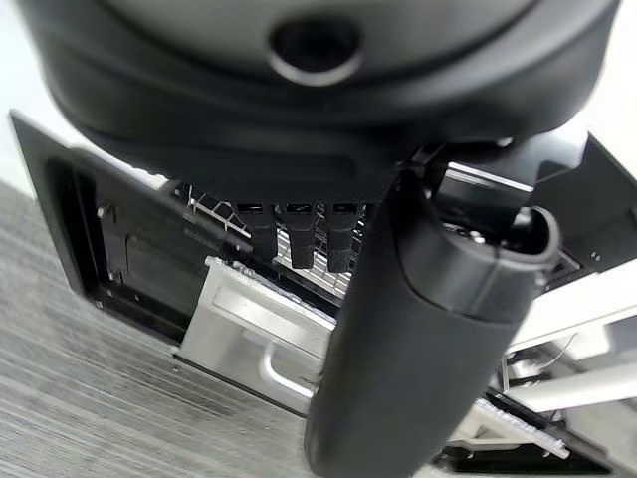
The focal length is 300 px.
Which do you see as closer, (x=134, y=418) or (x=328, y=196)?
(x=328, y=196)

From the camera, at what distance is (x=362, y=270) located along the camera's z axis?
0.241 feet

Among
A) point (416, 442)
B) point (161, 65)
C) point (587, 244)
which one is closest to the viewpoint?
point (161, 65)

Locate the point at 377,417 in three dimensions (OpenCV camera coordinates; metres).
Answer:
(0.013, 0.049, 0.088)

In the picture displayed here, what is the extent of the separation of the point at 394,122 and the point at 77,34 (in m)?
0.053

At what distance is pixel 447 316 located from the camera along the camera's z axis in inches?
2.43

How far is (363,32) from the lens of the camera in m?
0.046

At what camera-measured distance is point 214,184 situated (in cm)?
7.6

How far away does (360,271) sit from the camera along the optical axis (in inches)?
2.90

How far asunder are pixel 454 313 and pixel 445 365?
0.67 inches

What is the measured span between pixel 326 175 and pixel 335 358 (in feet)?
0.176

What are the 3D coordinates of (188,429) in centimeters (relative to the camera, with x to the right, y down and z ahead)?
(-30.3, 37.7, 63.6)

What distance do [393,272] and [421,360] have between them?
2.4 centimetres

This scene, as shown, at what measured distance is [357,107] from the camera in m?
0.055

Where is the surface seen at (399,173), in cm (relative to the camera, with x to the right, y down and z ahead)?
(1.5, -1.8, 6.8)

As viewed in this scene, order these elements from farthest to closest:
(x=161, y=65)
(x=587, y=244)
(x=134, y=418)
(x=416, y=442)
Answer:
(x=134, y=418), (x=587, y=244), (x=416, y=442), (x=161, y=65)

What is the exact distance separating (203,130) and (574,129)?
0.238ft

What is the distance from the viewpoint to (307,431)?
0.111 m

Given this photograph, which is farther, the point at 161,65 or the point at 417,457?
the point at 417,457

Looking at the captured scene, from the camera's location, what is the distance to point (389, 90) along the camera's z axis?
0.052 meters

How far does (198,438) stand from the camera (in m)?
0.638

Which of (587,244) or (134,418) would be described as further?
(134,418)
